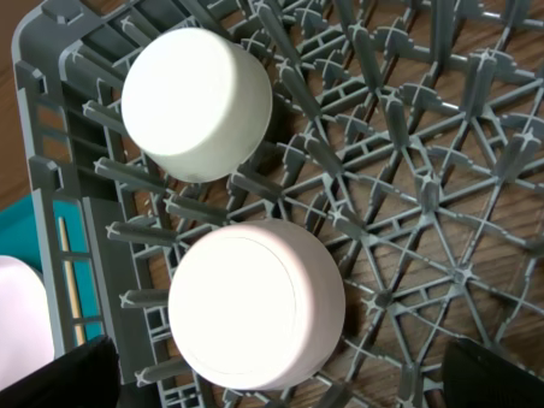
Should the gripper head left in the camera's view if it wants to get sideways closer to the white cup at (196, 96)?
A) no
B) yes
B) yes
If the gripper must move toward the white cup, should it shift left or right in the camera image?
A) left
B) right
A) left
